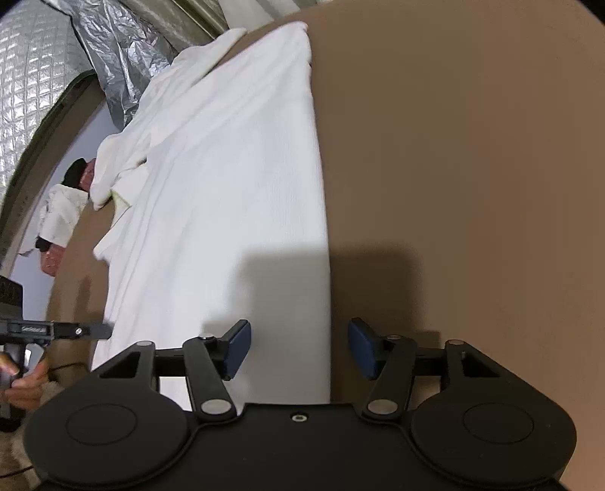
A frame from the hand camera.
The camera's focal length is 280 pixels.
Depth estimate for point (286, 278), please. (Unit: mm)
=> Estimated at 170 mm.
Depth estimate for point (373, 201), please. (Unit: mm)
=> Estimated at 167 mm.
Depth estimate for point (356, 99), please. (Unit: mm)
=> Estimated at 210 mm.
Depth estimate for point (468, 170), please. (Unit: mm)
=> Estimated at 140 mm.
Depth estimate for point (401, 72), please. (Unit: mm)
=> Estimated at 196 mm.
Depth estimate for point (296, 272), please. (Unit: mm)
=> Estimated at 169 mm.
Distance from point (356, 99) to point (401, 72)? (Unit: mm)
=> Looks like 54 mm.
